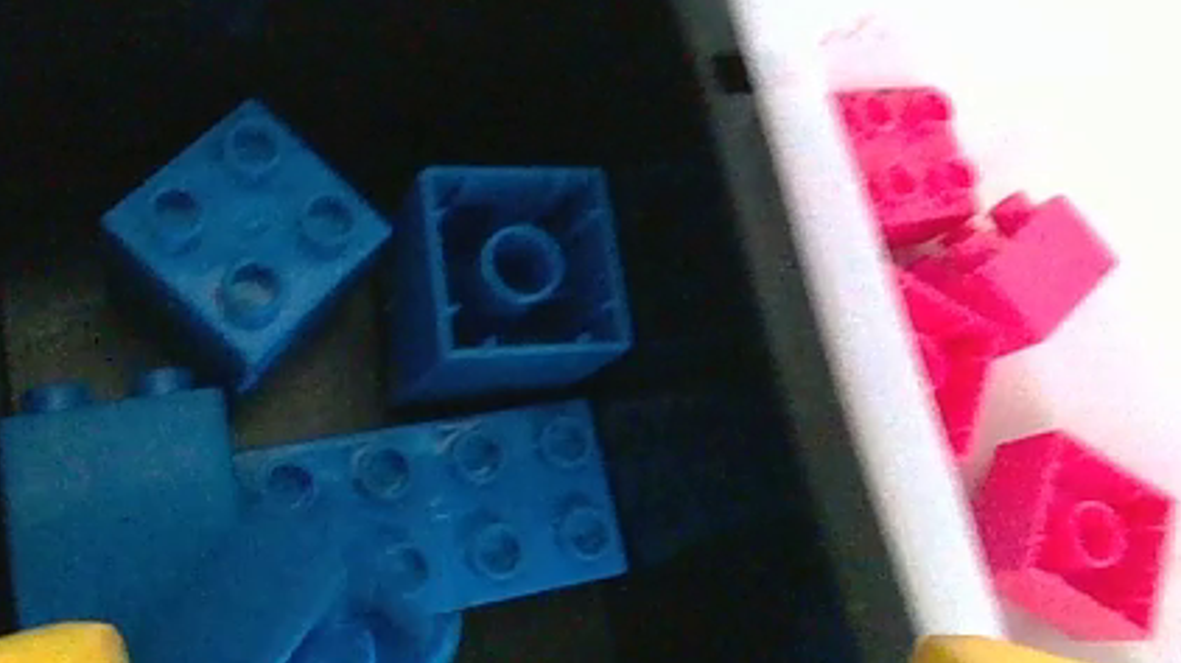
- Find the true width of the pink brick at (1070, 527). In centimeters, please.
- Around 3.9 centimeters
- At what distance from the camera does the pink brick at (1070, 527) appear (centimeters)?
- Around 21.9 centimeters
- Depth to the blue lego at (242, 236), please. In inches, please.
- Around 6.6 inches
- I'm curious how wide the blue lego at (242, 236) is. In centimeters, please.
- Around 3.3 centimeters
